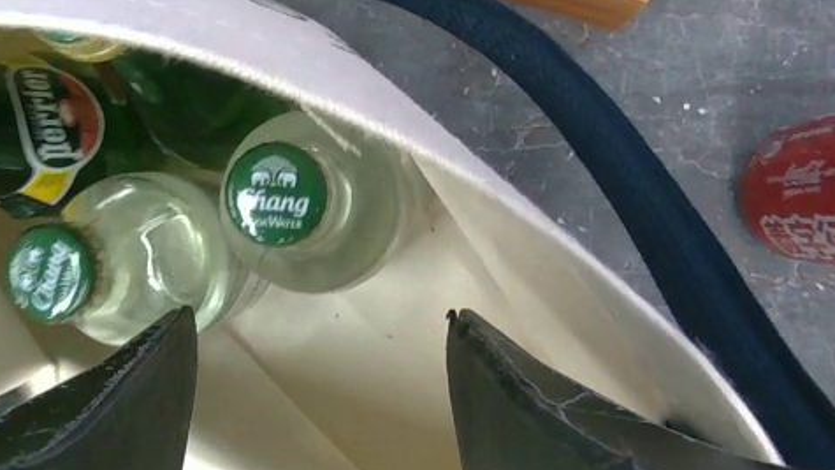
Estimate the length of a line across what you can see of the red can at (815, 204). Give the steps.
Actual size ≈ 5.5 cm
Endpoints: (815, 120), (815, 261)
Apparent size = 261 - 120 = 141 px
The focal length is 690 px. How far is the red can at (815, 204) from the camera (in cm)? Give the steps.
Distance = focal length × actual size / apparent size = 690 × 5.5 / 141 = 26.9 cm
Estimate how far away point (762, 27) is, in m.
0.310
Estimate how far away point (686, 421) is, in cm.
11.0
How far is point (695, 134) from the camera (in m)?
0.316
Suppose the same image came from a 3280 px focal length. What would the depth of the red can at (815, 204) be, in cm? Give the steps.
Distance = focal length × actual size / apparent size = 3280 × 5.5 / 141 = 127.9 cm
